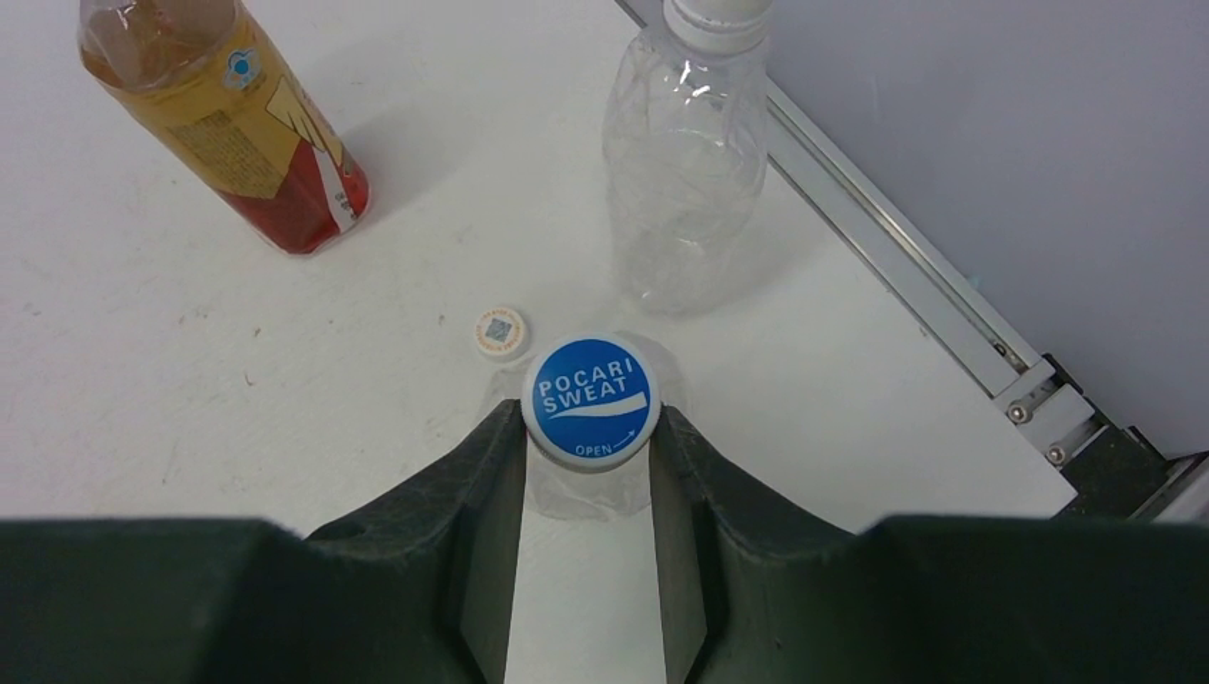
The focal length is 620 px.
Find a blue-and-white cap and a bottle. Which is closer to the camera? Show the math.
Blue-and-white cap: pixel (589, 395), depth ≈ 12.6 cm
Bottle: pixel (183, 57), depth ≈ 23.9 cm
Depths: 12.6 < 23.9
Closer: blue-and-white cap
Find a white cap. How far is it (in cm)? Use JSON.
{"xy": [727, 39], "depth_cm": 17.5}
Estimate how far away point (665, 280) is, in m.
0.322
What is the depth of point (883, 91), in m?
0.380
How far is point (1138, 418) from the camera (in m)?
0.355
